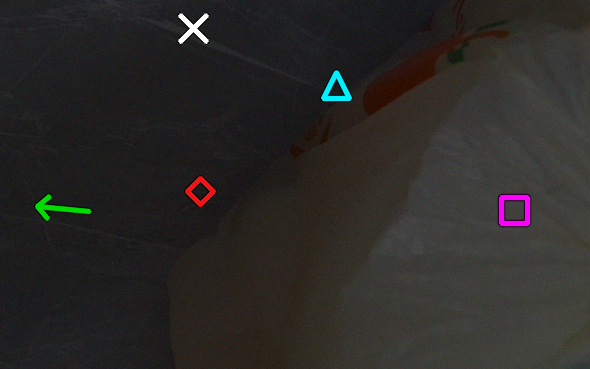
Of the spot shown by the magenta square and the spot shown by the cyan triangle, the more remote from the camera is the spot shown by the cyan triangle.
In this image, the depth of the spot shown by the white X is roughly 0.278 m.
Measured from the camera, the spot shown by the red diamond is 0.258 m away.
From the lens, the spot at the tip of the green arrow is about 0.243 m away.
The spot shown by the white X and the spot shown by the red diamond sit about 0.095 m from each other.
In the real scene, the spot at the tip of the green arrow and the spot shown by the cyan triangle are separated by 0.179 m, point to point.
